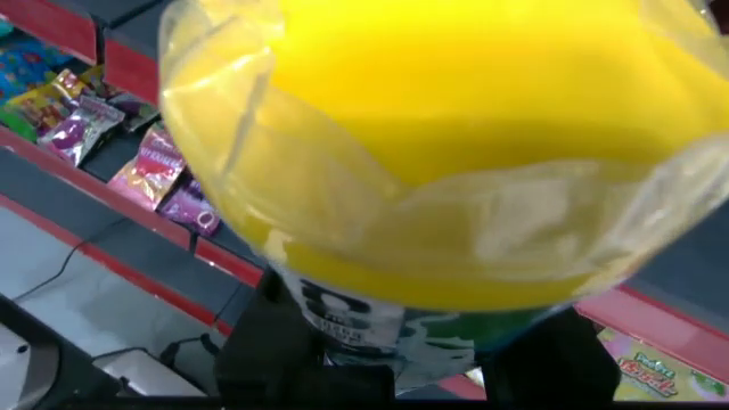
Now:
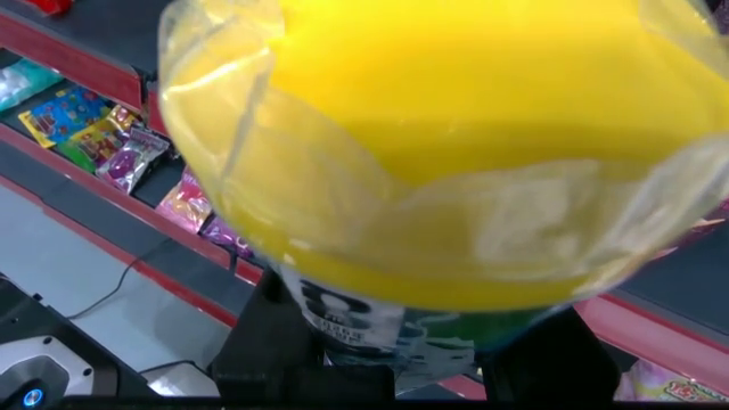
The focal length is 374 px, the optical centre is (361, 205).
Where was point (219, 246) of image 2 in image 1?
[178, 224]
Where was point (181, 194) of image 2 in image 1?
[137, 168]
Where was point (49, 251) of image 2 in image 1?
out of view
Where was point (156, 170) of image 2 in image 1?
[109, 142]
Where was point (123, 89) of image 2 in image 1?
[75, 36]
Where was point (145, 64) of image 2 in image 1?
[102, 11]
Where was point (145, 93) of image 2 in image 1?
[100, 42]
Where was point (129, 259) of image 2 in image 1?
[75, 241]
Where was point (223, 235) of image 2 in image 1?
[183, 212]
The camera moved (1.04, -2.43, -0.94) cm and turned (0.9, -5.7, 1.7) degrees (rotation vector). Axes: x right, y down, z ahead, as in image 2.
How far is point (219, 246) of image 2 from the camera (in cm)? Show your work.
In image 1: (178, 224)
Lens distortion: small
With the camera's turn undone = (178, 224) rotated by (-0.9, 5.7, -1.7) degrees = (223, 234)
Disparity in y = 234 - 246 = -12 px
Pixels from centre = 234 - 205 = 29 px
Depth = (focal length * move down - pixels from centre * move ahead) / disparity = (374 * (-2.43) - 29 * (-0.94)) / (-12) = (-908.82 - (-27.26)) / (-12) = -881.56 / (-12) = 73.5 cm
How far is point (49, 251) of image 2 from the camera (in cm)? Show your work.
In image 1: out of view, so can't triangulate
Depth by eye ~ 118.8 cm
